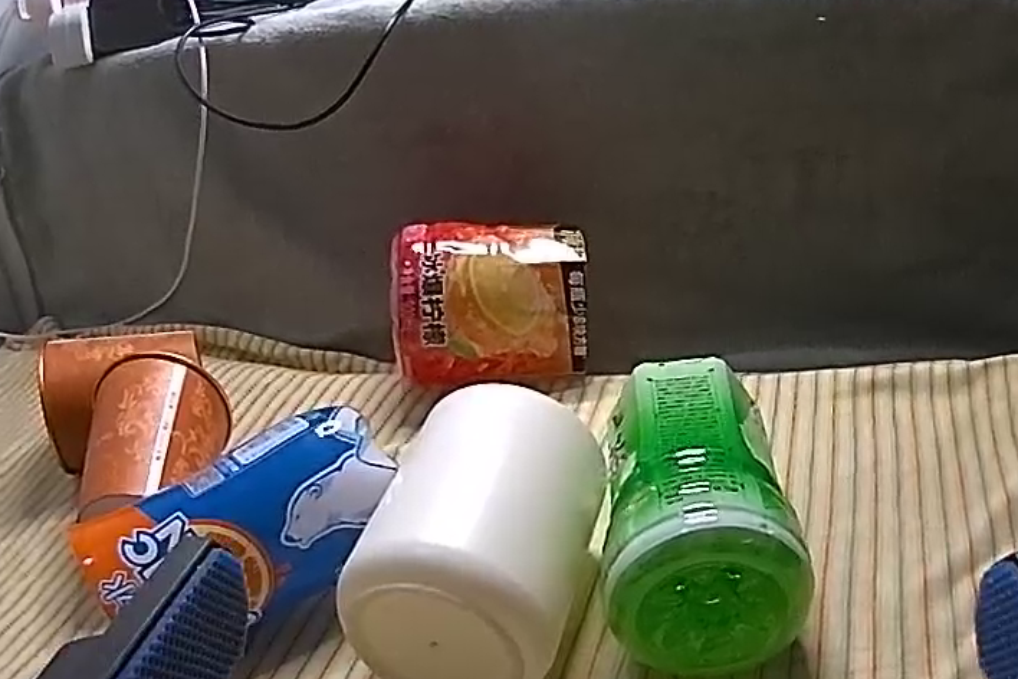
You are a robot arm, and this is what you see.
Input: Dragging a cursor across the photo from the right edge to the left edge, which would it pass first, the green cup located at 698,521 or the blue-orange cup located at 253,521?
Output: The green cup
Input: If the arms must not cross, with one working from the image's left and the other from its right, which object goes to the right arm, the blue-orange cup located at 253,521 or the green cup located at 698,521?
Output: The green cup
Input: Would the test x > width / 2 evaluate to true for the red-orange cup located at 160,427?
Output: No
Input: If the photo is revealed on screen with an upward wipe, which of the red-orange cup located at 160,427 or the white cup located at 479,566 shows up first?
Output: The white cup
